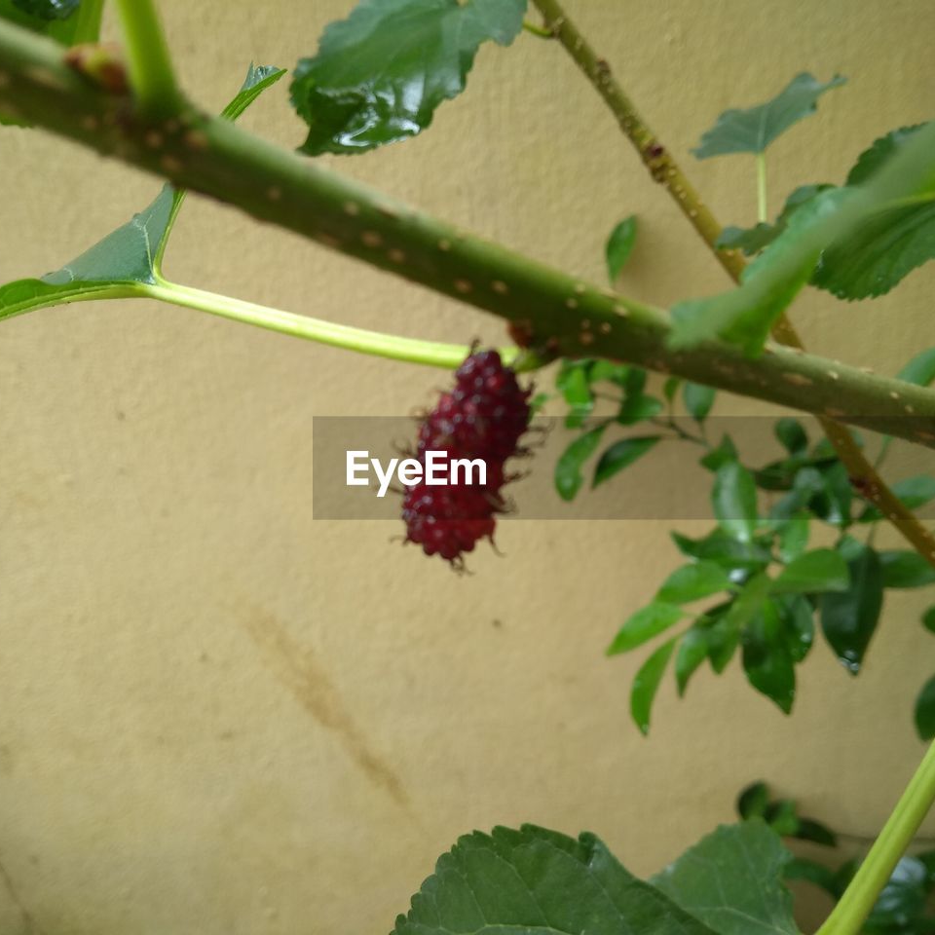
- What's the z-distance of the green stem at pixel (316, 327) from the camera?
A: 12.2cm
B: 24.4cm
C: 48.7cm
- A: 12.2cm
- Say the depth of the serrated green leaf at pixel (53, 288).
A: 6.4cm
B: 3.0cm
C: 1.4cm
D: 13.7cm
- D: 13.7cm
- how much further is the surface at (327, 103) than the surface at (21, 56) from the cam
A: 5.6cm
B: 3.0cm
- A: 5.6cm
- Could you estimate how far the unripe mulberry at pixel (467, 435) is from the camera?
A: 24.4cm
B: 11.1cm
- B: 11.1cm
- How far into the scene is the surface at (395, 67), counting from the camera?
A: 25.9cm
B: 13.2cm
- B: 13.2cm
- Work out how far the green stem at pixel (316, 327) is from the serrated green leaf at pixel (53, 288).
A: 7.3cm
B: 1.5cm
C: 2.5cm
D: 4.3cm
- D: 4.3cm
- How far off is the surface at (327, 103) from the unripe mulberry at pixel (467, 435)?
A: 5.2cm
B: 11.1cm
C: 23.4cm
- A: 5.2cm
